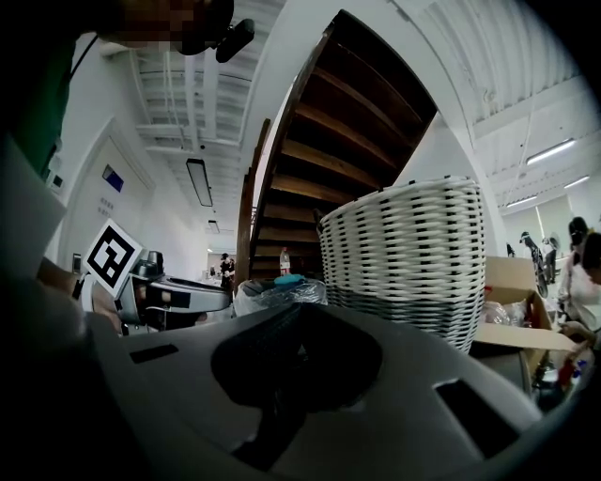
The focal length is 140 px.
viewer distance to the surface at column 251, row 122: 1.04 m.
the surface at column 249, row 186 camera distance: 1.61 m.
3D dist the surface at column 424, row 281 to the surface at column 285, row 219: 1.29 m.
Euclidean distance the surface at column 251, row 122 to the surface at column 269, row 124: 0.17 m.
